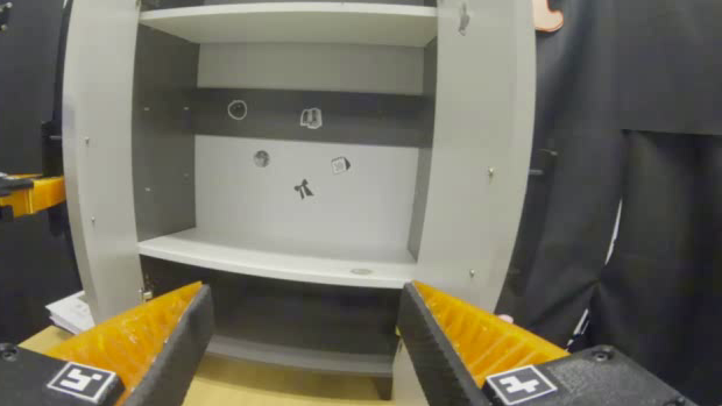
How far does the shoe cabinet at 303,69 lie from the point of view of this shot (cm)? Write "NOT_FOUND" for anything that's not in the picture.
75.3 cm
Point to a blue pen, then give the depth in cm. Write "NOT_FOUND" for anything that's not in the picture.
NOT_FOUND
